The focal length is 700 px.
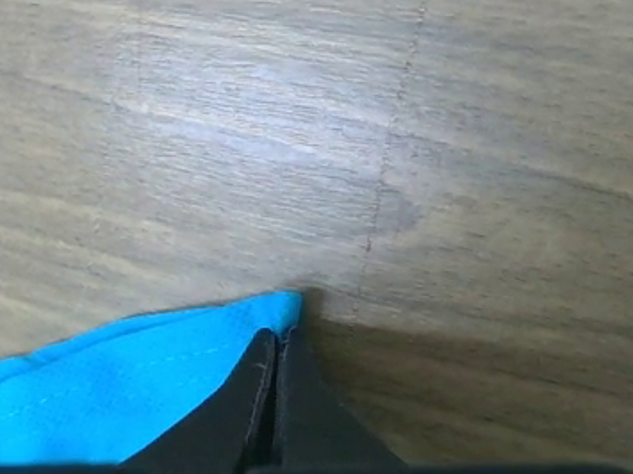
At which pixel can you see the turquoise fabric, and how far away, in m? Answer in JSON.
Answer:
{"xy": [72, 392], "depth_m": 0.178}

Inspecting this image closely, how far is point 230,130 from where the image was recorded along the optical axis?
0.154 m

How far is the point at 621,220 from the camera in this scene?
12.5 centimetres

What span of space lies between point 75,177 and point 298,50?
67mm

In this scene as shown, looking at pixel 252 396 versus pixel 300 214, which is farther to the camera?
pixel 300 214

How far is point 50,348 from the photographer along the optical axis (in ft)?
0.600

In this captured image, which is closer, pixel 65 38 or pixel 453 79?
pixel 453 79

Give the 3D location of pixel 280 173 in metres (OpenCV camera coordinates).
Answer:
(-0.008, -0.013, 0.151)

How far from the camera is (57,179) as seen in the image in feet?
0.574

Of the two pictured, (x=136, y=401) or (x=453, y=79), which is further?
(x=136, y=401)

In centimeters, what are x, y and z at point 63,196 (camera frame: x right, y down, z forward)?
(-6.4, -1.0, 17.5)

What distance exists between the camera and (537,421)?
136mm

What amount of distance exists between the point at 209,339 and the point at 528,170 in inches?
3.12

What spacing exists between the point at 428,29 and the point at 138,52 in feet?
0.222

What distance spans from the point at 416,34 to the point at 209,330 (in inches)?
3.10

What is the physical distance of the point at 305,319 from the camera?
153 mm

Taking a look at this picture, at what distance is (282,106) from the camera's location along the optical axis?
0.487ft

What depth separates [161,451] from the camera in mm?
84
